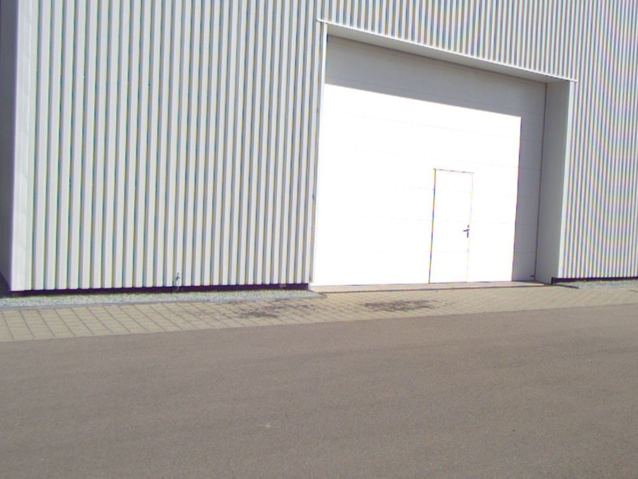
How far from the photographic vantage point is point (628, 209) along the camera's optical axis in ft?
50.0

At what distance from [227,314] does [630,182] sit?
11534 millimetres

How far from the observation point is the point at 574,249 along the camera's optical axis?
14.3 metres

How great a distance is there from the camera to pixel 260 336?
23.2 feet

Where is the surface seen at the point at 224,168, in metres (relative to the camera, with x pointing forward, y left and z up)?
(9.65, 1.47, 1.06)

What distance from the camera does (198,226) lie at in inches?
375

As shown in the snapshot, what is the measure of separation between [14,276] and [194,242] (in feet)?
8.21

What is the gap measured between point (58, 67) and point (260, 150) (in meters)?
3.15

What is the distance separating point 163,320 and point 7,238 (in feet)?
8.46

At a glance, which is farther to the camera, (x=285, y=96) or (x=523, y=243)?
(x=523, y=243)

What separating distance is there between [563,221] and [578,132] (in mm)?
1977

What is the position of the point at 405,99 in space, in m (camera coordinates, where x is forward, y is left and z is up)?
(12.24, -1.70, 2.66)

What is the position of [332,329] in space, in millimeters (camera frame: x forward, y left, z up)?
(7758, -170, -1078)

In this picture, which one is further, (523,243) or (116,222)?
(523,243)

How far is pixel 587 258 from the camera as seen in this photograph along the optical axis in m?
14.5

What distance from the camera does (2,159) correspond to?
916 cm

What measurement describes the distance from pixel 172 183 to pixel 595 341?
621cm

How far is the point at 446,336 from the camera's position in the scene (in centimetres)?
764

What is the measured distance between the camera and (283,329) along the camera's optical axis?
757cm

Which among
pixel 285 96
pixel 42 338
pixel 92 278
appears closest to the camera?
pixel 42 338

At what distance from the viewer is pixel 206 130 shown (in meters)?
9.43

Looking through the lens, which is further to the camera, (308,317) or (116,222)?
(116,222)

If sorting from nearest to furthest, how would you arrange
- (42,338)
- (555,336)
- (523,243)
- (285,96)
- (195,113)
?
(42,338)
(555,336)
(195,113)
(285,96)
(523,243)
